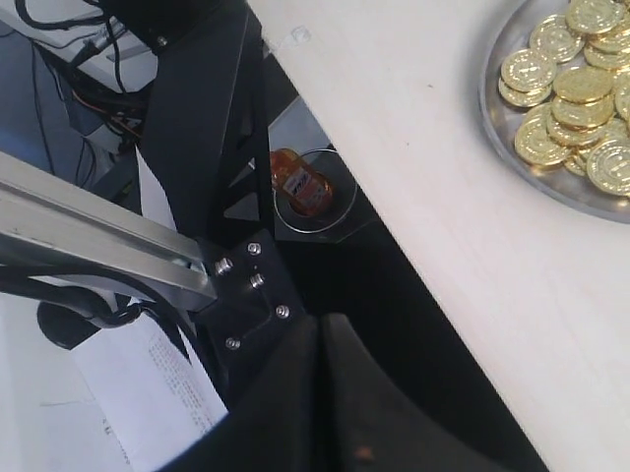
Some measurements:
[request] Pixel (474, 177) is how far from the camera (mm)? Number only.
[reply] 338
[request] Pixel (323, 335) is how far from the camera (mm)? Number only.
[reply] 103
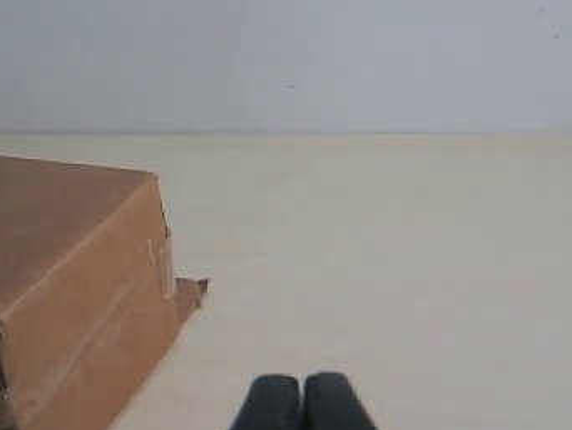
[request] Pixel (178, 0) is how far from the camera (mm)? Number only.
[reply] 697
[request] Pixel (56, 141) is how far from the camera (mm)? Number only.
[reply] 763
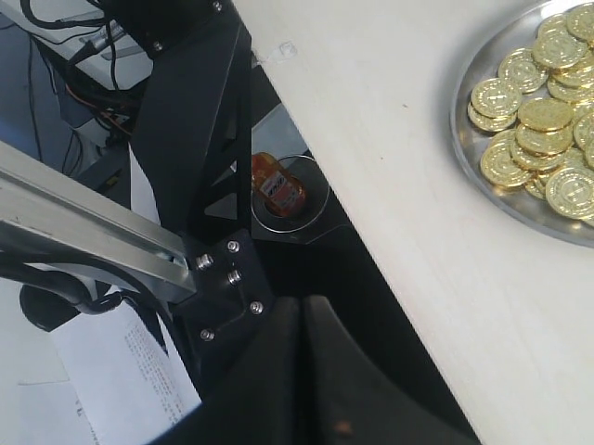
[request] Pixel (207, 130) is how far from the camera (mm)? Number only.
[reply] 486
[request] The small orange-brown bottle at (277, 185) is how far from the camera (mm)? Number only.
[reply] 1262
